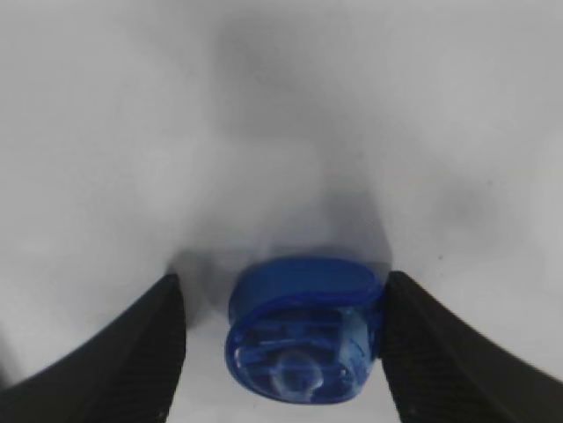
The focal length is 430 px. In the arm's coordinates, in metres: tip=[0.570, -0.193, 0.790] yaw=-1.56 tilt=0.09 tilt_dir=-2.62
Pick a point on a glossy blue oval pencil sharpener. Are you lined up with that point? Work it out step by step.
Glossy blue oval pencil sharpener: pixel (305, 316)
Spot straight below the gripper: (279, 285)
Offset right in the picture ≈ 0.005 m
Offset up in the picture ≈ 0.006 m, ignoring height (the point only appears below the landing spot because of the viewpoint)
Picture right, in the arm's axes = (cos(yaw), sin(yaw)) = (cos(-1.56), sin(-1.56)) = (0.011, -1.000)
Picture up, in the arm's axes = (-sin(yaw), cos(yaw)) = (1.000, 0.011)
Move = offset right × picture right + offset up × picture up = 0.005 × (0.011, -1.000) + 0.006 × (1.000, 0.011) = (0.006, -0.005) m
Target = tip + move = (0.570, -0.193) + (0.006, -0.005) = (0.576, -0.198) m
Distance to move = √(0.006² + (-0.005)²) = 0.008 m
Lined up (within 0.02 m)? 0.008 < 0.02, so yes
